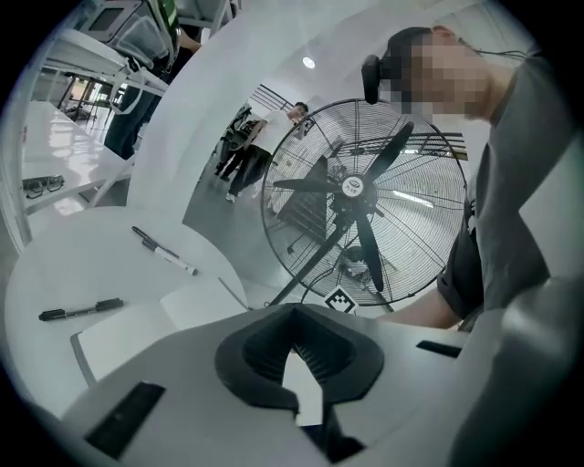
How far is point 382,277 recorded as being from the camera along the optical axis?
412mm

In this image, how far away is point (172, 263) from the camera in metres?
0.245

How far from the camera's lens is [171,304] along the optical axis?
177mm

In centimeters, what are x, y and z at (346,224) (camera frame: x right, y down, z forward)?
(20.7, -3.7, 49.9)

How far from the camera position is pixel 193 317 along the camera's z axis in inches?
7.45

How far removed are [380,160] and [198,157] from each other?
71.5cm

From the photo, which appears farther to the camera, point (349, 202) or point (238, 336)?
point (349, 202)

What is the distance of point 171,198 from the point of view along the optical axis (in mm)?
455

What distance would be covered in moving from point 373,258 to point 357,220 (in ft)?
0.472

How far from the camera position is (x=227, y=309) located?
25.2 centimetres

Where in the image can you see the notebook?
[138,328]

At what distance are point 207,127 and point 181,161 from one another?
168 millimetres

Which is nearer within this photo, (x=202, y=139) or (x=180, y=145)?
(x=180, y=145)

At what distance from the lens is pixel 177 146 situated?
1.152 feet

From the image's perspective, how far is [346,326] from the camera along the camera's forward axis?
6.7 centimetres

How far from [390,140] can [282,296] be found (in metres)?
0.826

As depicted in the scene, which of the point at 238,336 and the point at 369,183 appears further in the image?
the point at 369,183

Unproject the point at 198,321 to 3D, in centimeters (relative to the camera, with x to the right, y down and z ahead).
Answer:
(-16.3, 15.3, 19.0)
